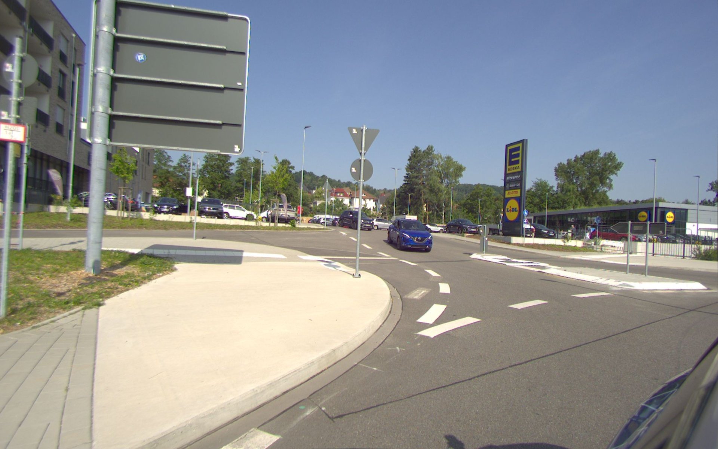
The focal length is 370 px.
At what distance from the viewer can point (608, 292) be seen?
9.68 m

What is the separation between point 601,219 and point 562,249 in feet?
20.0

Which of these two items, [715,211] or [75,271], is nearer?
[75,271]

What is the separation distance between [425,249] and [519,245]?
32.8ft

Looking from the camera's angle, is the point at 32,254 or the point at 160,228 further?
the point at 160,228

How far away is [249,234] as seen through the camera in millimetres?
21632

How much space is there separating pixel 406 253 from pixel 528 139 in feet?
61.1

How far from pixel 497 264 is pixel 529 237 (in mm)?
16017

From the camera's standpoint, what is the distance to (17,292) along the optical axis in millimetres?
5419

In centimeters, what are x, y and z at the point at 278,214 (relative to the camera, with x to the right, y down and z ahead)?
(-621, -42, 3049)

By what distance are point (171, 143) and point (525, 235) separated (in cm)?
3491

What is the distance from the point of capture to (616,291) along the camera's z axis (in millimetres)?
9853

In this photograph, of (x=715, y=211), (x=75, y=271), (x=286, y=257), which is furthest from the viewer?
(x=715, y=211)

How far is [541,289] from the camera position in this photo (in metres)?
9.74

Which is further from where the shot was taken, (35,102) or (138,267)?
(138,267)

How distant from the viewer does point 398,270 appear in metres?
12.4

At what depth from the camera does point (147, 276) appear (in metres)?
7.97

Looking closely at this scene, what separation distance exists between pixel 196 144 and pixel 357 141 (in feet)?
12.6

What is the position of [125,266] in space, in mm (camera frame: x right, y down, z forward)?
(-5459, 1068, 8855)

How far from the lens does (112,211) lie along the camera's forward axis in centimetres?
2432

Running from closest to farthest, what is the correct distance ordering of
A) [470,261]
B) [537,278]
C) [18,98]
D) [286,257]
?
[18,98]
[537,278]
[286,257]
[470,261]

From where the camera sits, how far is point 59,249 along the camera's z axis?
406 inches

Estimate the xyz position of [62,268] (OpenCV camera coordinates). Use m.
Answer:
(-5.79, 0.91, 7.37)
